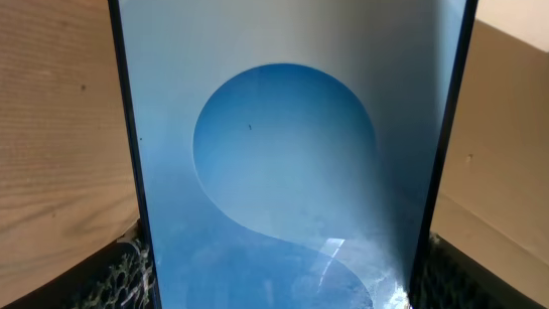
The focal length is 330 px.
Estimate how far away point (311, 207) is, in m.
0.087
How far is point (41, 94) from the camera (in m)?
0.220
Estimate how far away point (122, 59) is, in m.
0.075
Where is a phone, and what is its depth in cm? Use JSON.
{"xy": [290, 51], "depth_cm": 7.4}
